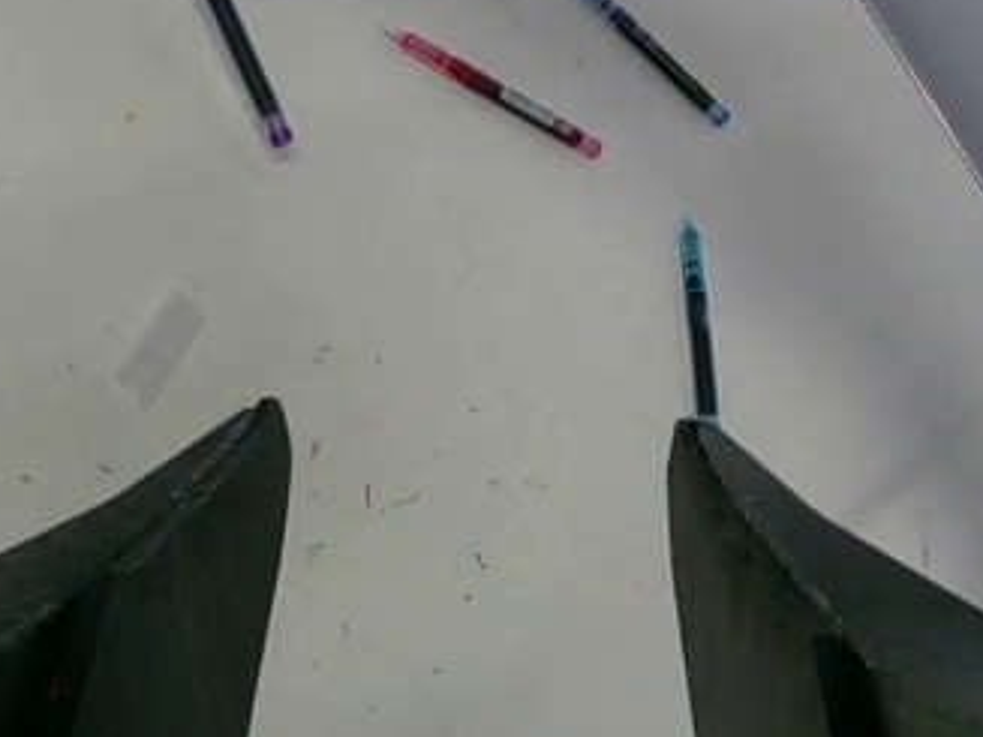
- Distance the end effector must still advance to draw even with the red pen @ (440, 58)? Measure in metres. No need to be exact. Number only.
= 0.36
- Which way is the red pen @ (440, 58) from the fingertips, left or right, and how far? Measure in metres. No need to be exact.
= left: 0.04
